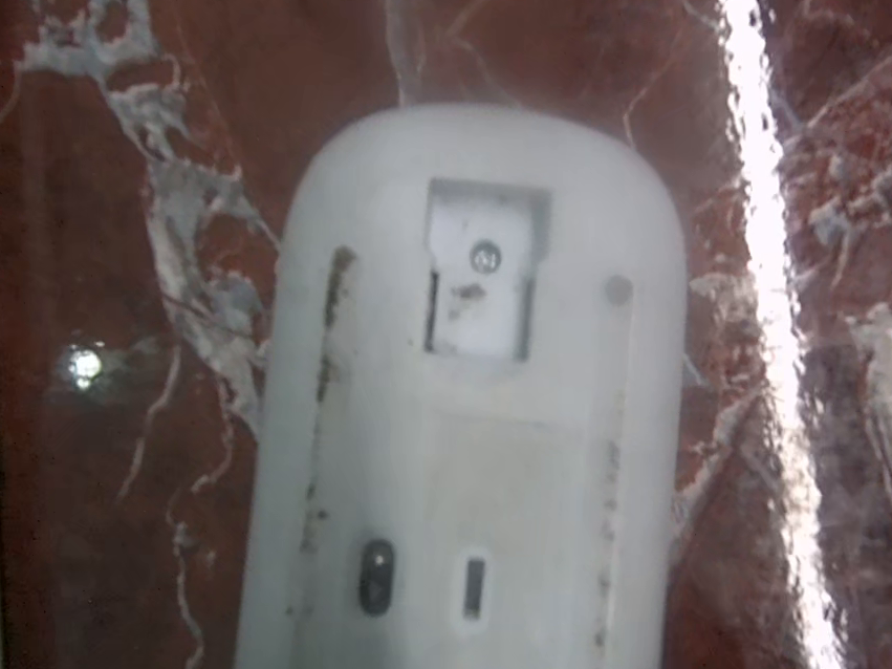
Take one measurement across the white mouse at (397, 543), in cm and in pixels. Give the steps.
Physical size ≈ 5.0 cm
Edges: (250, 530), (667, 567)
Size in pixels = sqrt((667 - 250)^2 + (567 - 530)^2) = 419 px
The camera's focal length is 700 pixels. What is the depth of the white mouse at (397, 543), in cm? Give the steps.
Distance from the camera = focal length * physical size / size in pixels = 700 * 5.0 / 419 = 8.4 cm
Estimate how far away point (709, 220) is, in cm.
10.6
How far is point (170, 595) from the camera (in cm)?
11.0
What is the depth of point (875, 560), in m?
0.104
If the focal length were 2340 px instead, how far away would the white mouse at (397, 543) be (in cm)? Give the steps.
Distance from the camera = focal length * physical size / size in pixels = 2340 * 5.0 / 419 = 27.9 cm
